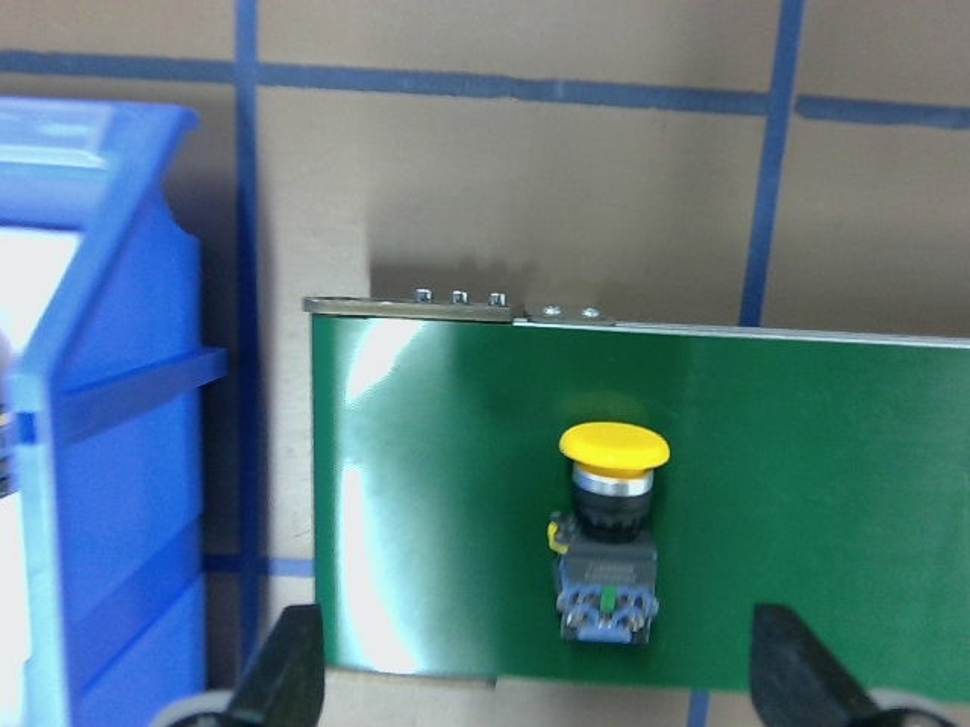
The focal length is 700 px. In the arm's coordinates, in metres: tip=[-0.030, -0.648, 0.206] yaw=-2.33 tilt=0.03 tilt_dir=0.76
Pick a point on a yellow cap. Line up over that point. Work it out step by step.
Yellow cap: pixel (617, 450)
Going straight down, the gripper lands at: (531, 476)
Gap right in the image ≈ 0.031 m
Gap up in the image ≈ 0.013 m
Image right, in the arm's axes = (cos(yaw), sin(yaw)) = (cos(-2.33), sin(-2.33)) = (-0.688, -0.725)
Image up, in the arm's axes = (-sin(yaw), cos(yaw)) = (0.725, -0.688)
Move = gap right × image right + gap up × image up = 0.031 × (-0.688, -0.725) + 0.013 × (0.725, -0.688) = (-0.012, -0.031) m
Goal = tip + move = (-0.030, -0.648) + (-0.012, -0.031) = (-0.042, -0.679) m
Length of the move = √((-0.012)² + (-0.031)²) = 0.033 m
Already lined up (within 0.02 m)? 0.033 ≥ 0.02, so no
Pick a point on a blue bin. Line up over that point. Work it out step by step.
Blue bin: pixel (106, 377)
Going straight down, the gripper lands at: (531, 476)
Gap right in the image ≈ -0.150 m
Gap up in the image ≈ 0.046 m
Image right, in the arm's axes = (cos(yaw), sin(yaw)) = (cos(-2.33), sin(-2.33)) = (-0.688, -0.725)
Image up, in the arm's axes = (-sin(yaw), cos(yaw)) = (0.725, -0.688)
Move = gap right × image right + gap up × image up = -0.150 × (-0.688, -0.725) + 0.046 × (0.725, -0.688) = (0.137, 0.077) m
Goal = tip + move = (-0.030, -0.648) + (0.137, 0.077) = (0.107, -0.571) m
Length of the move = √(0.137² + 0.077²) = 0.157 m
Already lined up (within 0.02 m)? 0.157 ≥ 0.02, so no
